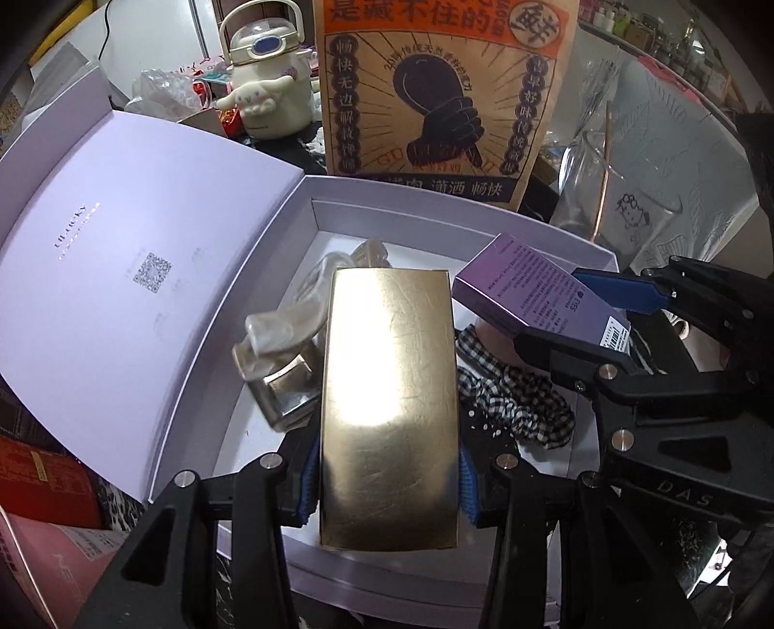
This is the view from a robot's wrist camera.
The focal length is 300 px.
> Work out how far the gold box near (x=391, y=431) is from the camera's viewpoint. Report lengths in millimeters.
88
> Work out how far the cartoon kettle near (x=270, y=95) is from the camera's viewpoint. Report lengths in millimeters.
226
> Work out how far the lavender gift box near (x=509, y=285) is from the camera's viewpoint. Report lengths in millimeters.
129
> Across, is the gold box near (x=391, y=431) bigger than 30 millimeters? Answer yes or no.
yes
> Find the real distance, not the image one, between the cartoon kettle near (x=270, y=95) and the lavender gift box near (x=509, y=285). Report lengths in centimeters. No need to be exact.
31
